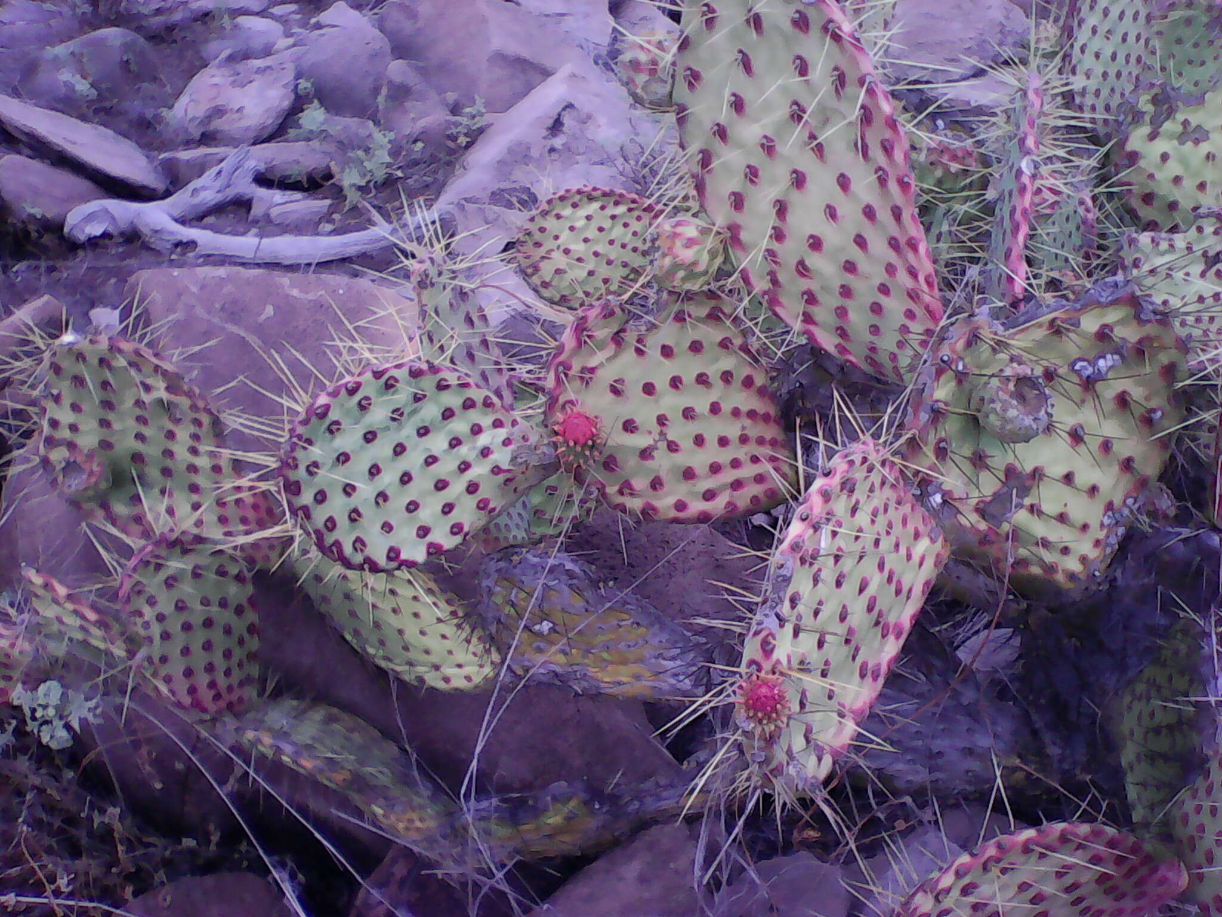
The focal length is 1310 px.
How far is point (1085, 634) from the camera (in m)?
0.64
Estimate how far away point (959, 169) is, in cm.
71.7
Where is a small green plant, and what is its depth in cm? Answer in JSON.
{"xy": [54, 711], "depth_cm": 68.9}
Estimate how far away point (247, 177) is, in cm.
105.1
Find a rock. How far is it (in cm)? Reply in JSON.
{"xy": [264, 328], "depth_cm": 85.1}
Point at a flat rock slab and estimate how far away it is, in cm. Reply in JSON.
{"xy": [236, 100], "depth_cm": 111.8}
